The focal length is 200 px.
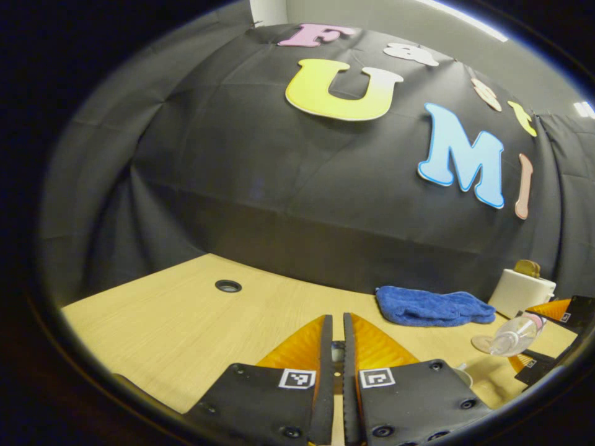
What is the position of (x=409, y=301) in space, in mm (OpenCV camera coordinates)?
(260, 218, 382)

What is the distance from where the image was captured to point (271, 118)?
47.3cm

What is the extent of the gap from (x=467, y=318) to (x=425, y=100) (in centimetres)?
74.5

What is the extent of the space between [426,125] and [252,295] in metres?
0.67

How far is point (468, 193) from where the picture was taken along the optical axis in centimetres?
40.5

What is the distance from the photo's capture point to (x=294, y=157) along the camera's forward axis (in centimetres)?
47.8

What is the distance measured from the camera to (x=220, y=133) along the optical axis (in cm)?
49.3

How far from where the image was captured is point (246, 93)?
483 mm

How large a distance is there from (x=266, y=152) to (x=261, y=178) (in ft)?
0.26

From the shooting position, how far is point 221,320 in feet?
0.82

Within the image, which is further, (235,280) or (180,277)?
(235,280)

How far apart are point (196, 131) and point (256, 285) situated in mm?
542

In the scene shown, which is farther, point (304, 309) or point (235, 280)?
point (235, 280)

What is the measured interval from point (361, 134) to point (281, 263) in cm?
44.2

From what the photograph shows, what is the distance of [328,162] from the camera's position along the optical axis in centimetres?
47.0

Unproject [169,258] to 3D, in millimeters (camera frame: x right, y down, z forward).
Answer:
(-414, 119, 525)

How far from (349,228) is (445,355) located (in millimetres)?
389

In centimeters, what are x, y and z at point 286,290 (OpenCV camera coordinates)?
(-3.1, 17.3, 43.0)

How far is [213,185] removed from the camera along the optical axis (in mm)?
510

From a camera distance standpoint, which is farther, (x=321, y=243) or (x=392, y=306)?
(x=321, y=243)

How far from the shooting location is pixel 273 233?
50.5cm
